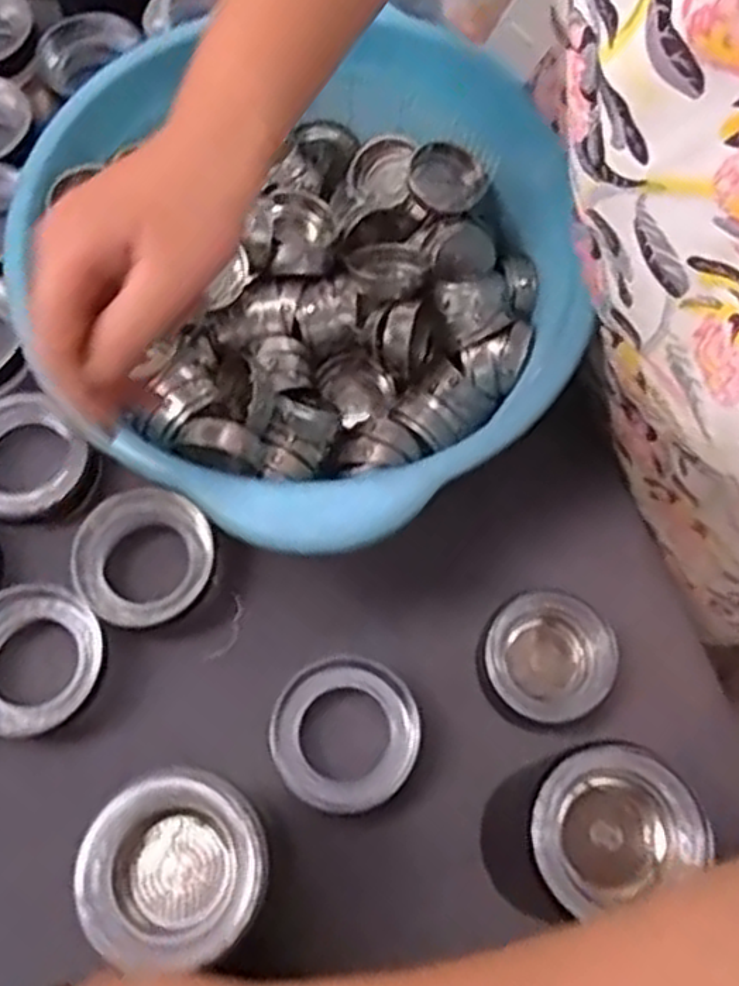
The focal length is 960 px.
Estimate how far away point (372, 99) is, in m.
0.442
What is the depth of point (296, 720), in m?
0.449
